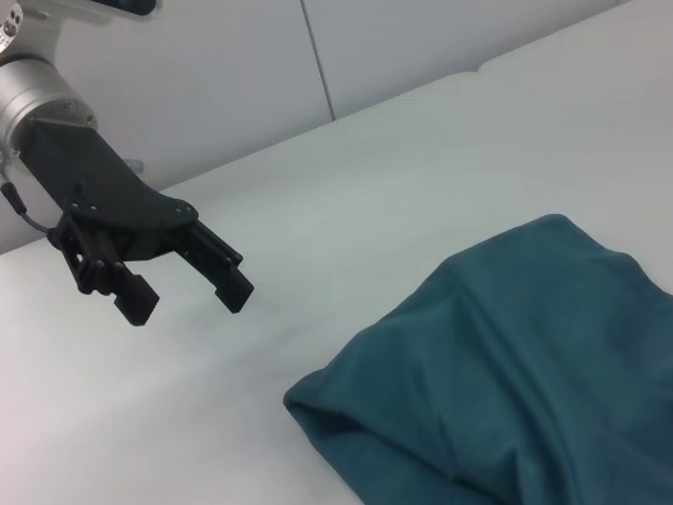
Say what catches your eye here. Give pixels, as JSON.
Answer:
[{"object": "shirt", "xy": [535, 380]}]

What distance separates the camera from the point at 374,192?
0.697m

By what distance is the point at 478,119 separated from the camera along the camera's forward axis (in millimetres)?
770

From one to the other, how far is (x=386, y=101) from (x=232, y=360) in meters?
0.439

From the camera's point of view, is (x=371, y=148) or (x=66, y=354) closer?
(x=66, y=354)

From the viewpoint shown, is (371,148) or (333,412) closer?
(333,412)

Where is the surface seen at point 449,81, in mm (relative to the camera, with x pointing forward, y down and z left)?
(882, -194, -128)

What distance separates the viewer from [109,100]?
792mm

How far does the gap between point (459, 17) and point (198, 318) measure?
1.603ft

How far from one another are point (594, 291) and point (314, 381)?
16.8 cm

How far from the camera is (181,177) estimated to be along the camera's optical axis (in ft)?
2.815

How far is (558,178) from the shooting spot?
629 millimetres

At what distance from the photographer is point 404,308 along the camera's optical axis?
0.471 m

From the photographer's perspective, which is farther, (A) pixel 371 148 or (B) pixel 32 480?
(A) pixel 371 148

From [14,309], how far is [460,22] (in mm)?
562

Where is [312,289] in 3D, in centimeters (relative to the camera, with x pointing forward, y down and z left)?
(59.3, 2.8, 1.9)

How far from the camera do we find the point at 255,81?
2.742 feet

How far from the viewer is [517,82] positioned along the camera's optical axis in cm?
82.4
